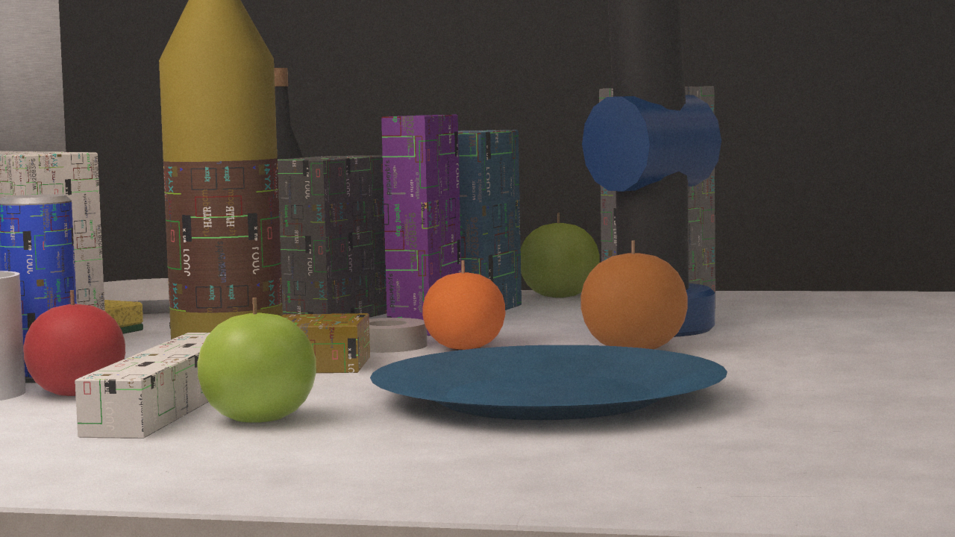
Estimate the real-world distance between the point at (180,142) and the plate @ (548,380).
0.34 m
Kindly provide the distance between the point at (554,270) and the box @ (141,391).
0.66 m
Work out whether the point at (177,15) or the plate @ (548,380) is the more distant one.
the point at (177,15)
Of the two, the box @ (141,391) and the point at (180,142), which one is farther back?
the point at (180,142)
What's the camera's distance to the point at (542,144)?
1.76 m
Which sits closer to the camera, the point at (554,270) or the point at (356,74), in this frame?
the point at (554,270)
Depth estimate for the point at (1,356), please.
1.07 m
